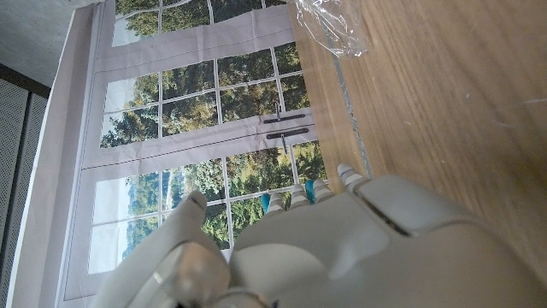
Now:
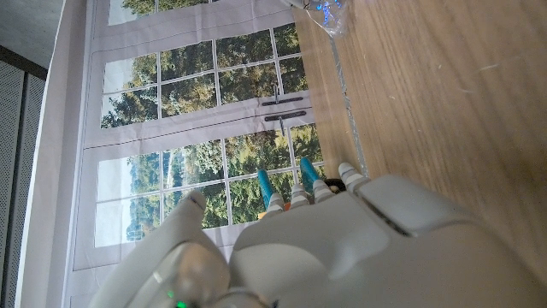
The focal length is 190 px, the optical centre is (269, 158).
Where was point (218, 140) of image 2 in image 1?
[219, 159]
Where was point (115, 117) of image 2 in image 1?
[115, 136]
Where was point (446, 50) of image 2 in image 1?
[475, 78]
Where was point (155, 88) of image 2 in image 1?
[156, 107]
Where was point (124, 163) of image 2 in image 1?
[122, 184]
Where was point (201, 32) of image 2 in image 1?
[202, 51]
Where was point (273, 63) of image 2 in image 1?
[274, 81]
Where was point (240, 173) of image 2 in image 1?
[242, 192]
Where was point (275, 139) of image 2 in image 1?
[278, 157]
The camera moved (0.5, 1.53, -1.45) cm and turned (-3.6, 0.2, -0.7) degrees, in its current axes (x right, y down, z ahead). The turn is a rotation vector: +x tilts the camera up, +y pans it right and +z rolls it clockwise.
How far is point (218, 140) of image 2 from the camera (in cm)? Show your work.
Match in image 1: (219, 159)
Lens distortion: small
Without the rotation = (219, 159) rotated by (3.6, -0.2, 0.7) degrees = (218, 146)
Disparity in y = 146 − 140 = 6 px, too small to triangulate
Estimated depth ≈ 57.3 cm
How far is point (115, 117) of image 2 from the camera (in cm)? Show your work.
Match in image 1: (115, 136)
Lens distortion: small
Without the rotation = (115, 136) rotated by (3.6, -0.2, 0.7) degrees = (113, 122)
Disparity in y = 122 − 117 = 5 px, too small to triangulate
Estimated depth ≈ 62.3 cm
